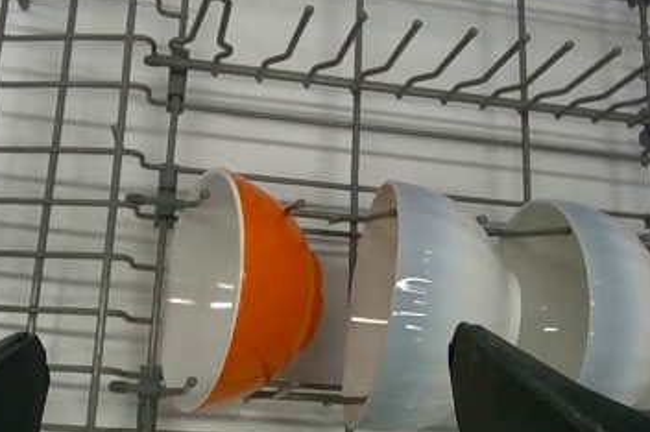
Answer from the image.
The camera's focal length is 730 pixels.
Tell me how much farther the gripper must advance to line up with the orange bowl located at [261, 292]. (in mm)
101
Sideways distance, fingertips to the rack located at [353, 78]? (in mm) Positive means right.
+57
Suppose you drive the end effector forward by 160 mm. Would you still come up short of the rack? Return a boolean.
true
